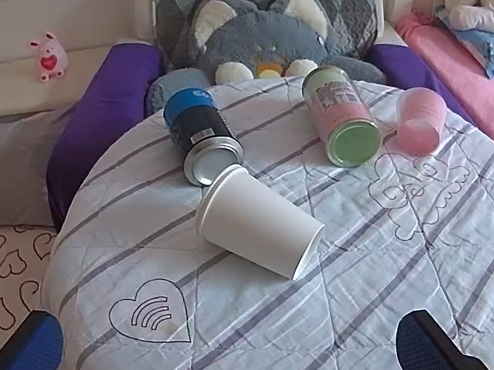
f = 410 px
**In the real world, how wide is the white paper cup seen at x=241, y=214? Use inches. Leave out the unit.**
2

**Measure longest side of the white paper cup seen at x=241, y=214. Use inches. Leave out the unit.**
4

**Hey, which is nearer the camera, the pink cup seen at x=423, y=110 or the white paper cup seen at x=241, y=214?**
white paper cup

**Estimate depth: the blue can. Use inches. Leave out the unit.**
16

